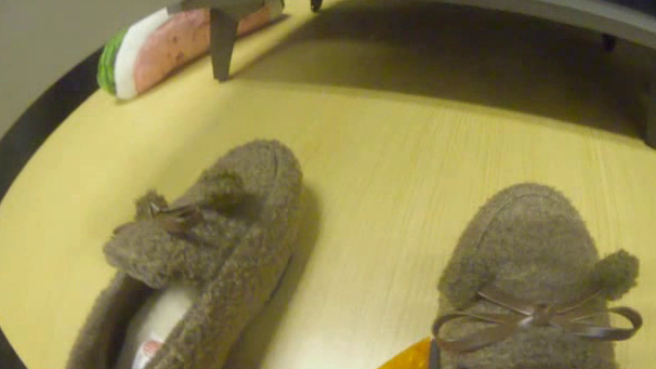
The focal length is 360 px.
**Where along the depth axis is the surface at x=262, y=338, counting from the camera? Reply in plain English.**
Seen from the camera, the surface at x=262, y=338 lies at a depth of 7.1 inches.

**Say the depth of the surface at x=267, y=363. Reply in plain English.**
The distance between the camera and the surface at x=267, y=363 comes out to 6.7 inches.

**how much further is the surface at x=175, y=105 than the surface at x=431, y=131 from the cam
Reply in plain English.**
How much farther the surface at x=175, y=105 is than the surface at x=431, y=131 from the camera: 4.4 inches.

**Tell me which of the surface at x=328, y=342 and the surface at x=337, y=40 sits nearer to the lens. Reply in plain English.**
Of the surface at x=337, y=40 and the surface at x=328, y=342, the one nearer the lens is the surface at x=328, y=342.

**Quick one: depth of the surface at x=598, y=142? Reply in plain English.**
The surface at x=598, y=142 appears at a camera distance of 8.5 inches.

